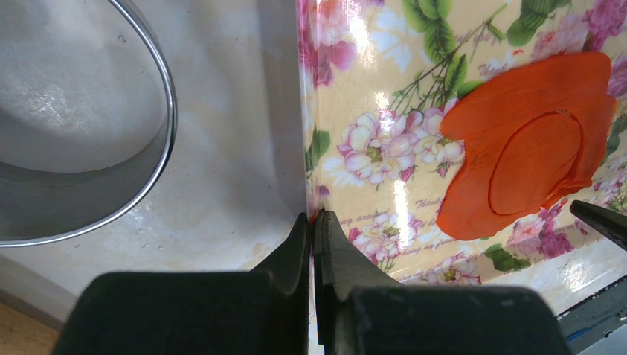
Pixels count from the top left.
Measured from the camera, the point at (22, 132) is 9.9 centimetres away.
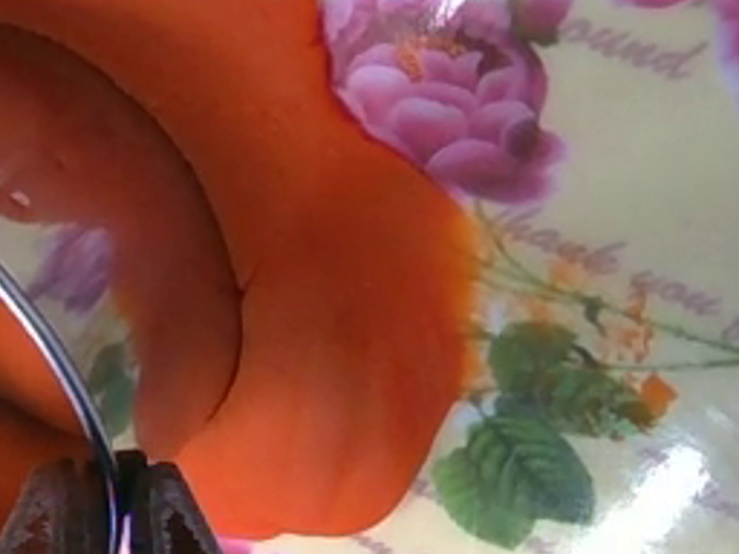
Measured from the camera, the point at (174, 18) is 13.6 centimetres away.
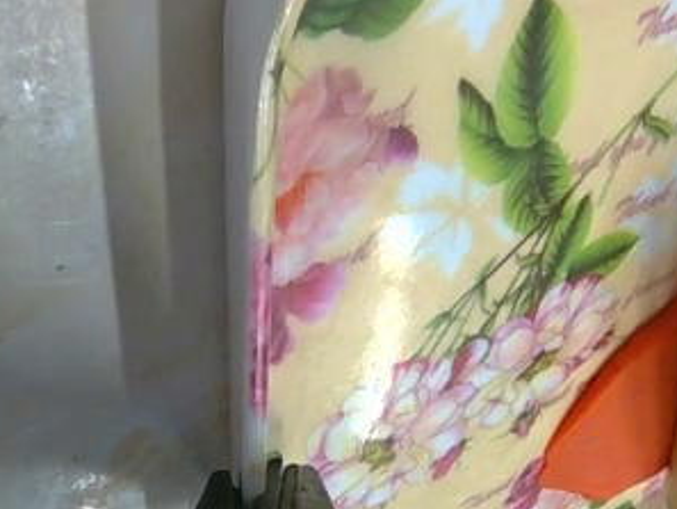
Measured from the camera, the point at (67, 291) is 11.2 centimetres away.
